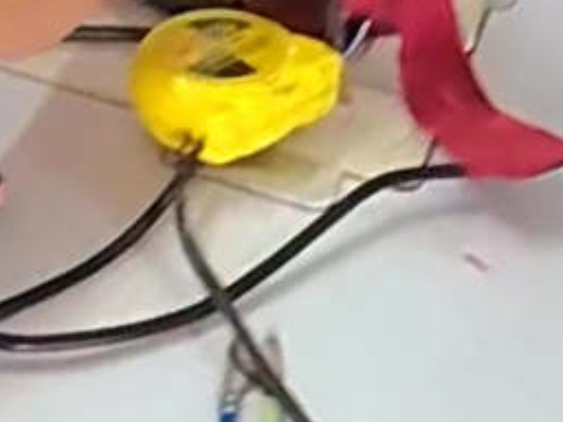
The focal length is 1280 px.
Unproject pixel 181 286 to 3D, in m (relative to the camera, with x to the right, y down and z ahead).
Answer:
(-0.040, 0.030, 0.509)

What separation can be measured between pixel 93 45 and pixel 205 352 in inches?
7.53

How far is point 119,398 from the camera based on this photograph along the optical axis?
47.9 centimetres

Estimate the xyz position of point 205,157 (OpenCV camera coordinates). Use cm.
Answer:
(-3.2, -2.3, 54.0)

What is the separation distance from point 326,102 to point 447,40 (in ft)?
0.25

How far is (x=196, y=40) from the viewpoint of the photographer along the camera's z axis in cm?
55.4

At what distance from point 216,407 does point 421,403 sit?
3.09 inches

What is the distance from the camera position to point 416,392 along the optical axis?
0.49 meters

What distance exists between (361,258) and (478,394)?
76 mm

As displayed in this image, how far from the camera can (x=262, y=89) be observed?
54.6cm

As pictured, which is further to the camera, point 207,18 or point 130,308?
point 207,18

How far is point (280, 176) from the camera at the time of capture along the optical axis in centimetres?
56.4

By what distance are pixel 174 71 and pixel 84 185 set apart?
0.07 metres

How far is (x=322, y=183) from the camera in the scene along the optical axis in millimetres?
566

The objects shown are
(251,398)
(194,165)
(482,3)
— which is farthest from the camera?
(482,3)

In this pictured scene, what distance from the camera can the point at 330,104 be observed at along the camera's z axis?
581 mm

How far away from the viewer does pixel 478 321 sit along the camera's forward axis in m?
0.52

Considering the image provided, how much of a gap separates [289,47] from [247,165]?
5.7 cm

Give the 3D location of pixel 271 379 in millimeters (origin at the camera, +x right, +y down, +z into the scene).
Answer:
(-4, 63, 489)

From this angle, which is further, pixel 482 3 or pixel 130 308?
pixel 482 3

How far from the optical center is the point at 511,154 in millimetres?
568

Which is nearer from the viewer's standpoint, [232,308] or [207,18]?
[232,308]

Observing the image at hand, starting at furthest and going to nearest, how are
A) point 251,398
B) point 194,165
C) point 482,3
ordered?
point 482,3, point 194,165, point 251,398
